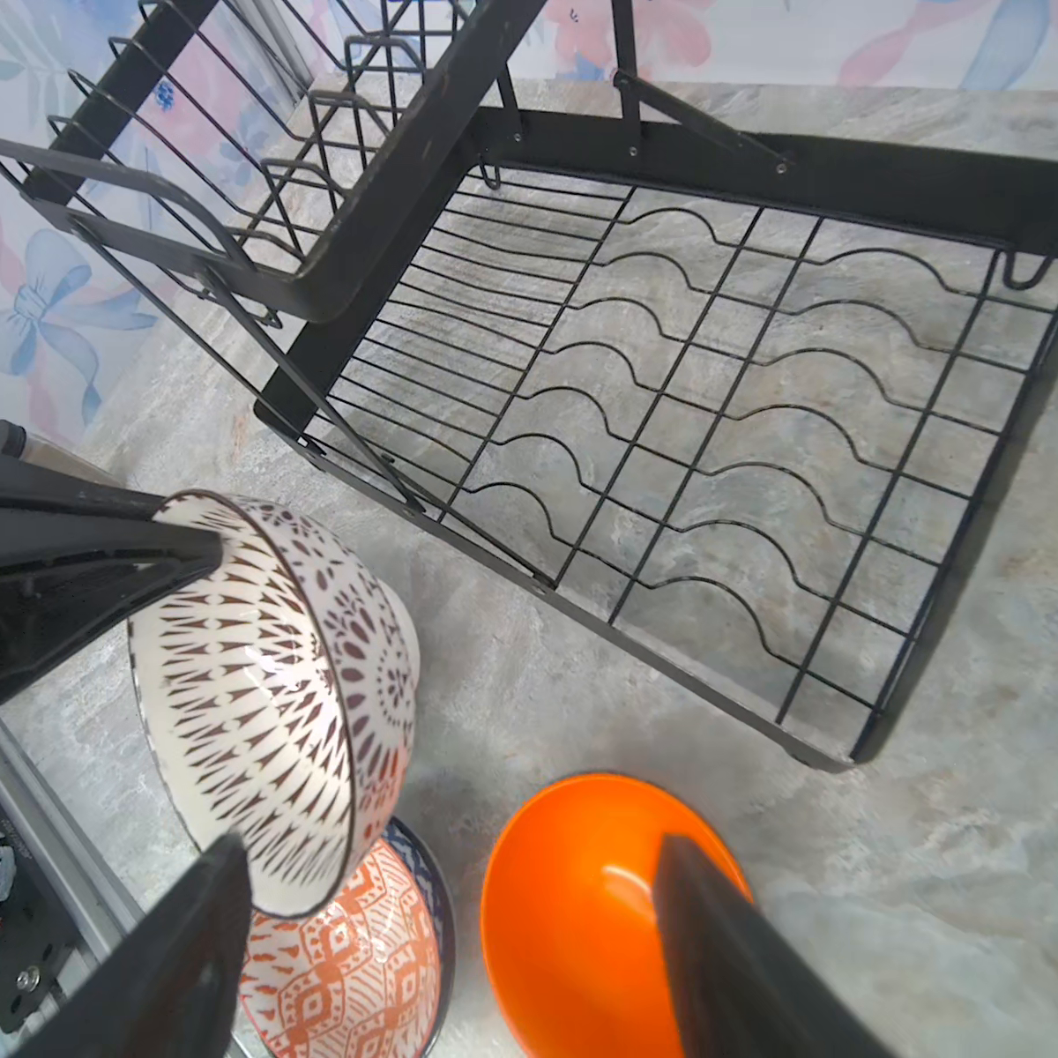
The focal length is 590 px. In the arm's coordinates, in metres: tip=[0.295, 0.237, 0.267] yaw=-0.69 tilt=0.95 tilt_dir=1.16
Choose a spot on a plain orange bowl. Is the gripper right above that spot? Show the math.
Plain orange bowl: at (575, 915)
Spot straight below the gripper: (610, 837)
Gap right in the image ≈ -0.022 m
Gap up in the image ≈ -0.032 m
Image right, in the arm's axes = (cos(yaw), sin(yaw)) = (cos(-0.69), sin(-0.69)) = (0.771, -0.637)
Image up, in the arm's axes = (-sin(yaw), cos(yaw)) = (0.637, 0.771)
Move = gap right × image right + gap up × image up = -0.022 × (0.771, -0.637) + (-0.032) × (0.637, 0.771) = (-0.037, -0.011) m
Target = tip + move = (0.295, 0.237) + (-0.037, -0.011) = (0.258, 0.226) m
Distance to move = √((-0.037)² + (-0.011)²) = 0.039 m
Lined up (within 0.02 m)? 0.039 ≥ 0.02, so no
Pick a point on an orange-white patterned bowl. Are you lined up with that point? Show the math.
Orange-white patterned bowl: at (348, 962)
Spot straight below the gripper: (610, 837)
Gap right in the image ≈ -0.140 m
Gap up in the image ≈ -0.055 m
Image right, in the arm's axes = (cos(yaw), sin(yaw)) = (cos(-0.69), sin(-0.69)) = (0.771, -0.637)
Image up, in the arm's axes = (-sin(yaw), cos(yaw)) = (0.637, 0.771)
Move = gap right × image right + gap up × image up = -0.140 × (0.771, -0.637) + (-0.055) × (0.637, 0.771) = (-0.143, 0.047) m
Target = tip + move = (0.295, 0.237) + (-0.143, 0.047) = (0.152, 0.284) m
Distance to move = √((-0.143)² + 0.047²) = 0.151 m
Lined up (within 0.02 m)? 0.151 ≥ 0.02, so no
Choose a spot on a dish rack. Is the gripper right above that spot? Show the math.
Dish rack: at (1024, 197)
Spot straight below the gripper: (610, 837)
Gap right in the image ≈ 0.238 m
Gap up in the image ≈ 0.271 m
Image right, in the arm's axes = (cos(yaw), sin(yaw)) = (cos(-0.69), sin(-0.69)) = (0.771, -0.637)
Image up, in the arm's axes = (-sin(yaw), cos(yaw)) = (0.637, 0.771)
Move = gap right × image right + gap up × image up = 0.238 × (0.771, -0.637) + 0.271 × (0.637, 0.771) = (0.356, 0.057) m
Target = tip + move = (0.295, 0.237) + (0.356, 0.057) = (0.651, 0.294) m
Distance to move = √(0.356² + 0.057²) = 0.361 m
Lined up (within 0.02 m)? 0.361 ≥ 0.02, so no
